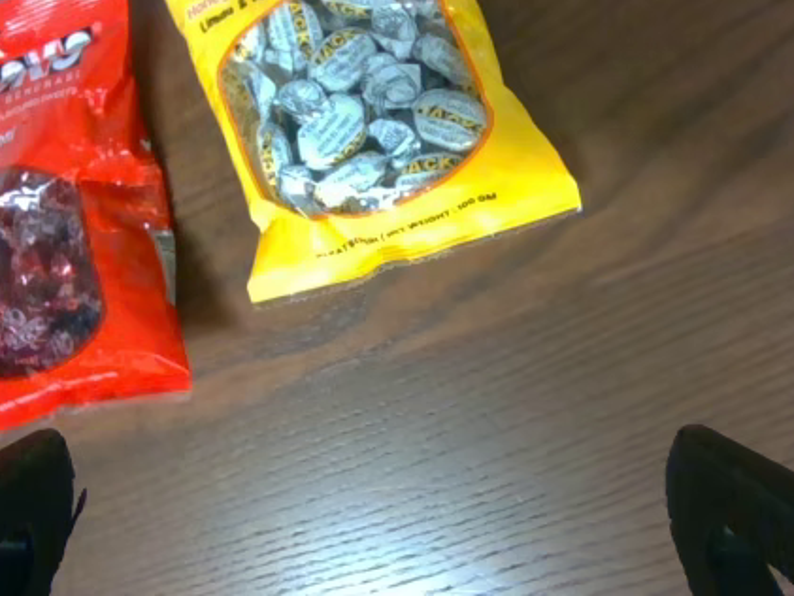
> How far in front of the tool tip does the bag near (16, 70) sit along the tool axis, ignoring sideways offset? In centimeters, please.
It's 17.6 centimeters.
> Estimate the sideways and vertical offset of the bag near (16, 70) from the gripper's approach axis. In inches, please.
It's 5.4 inches to the left and 1.5 inches up in the gripper's frame.
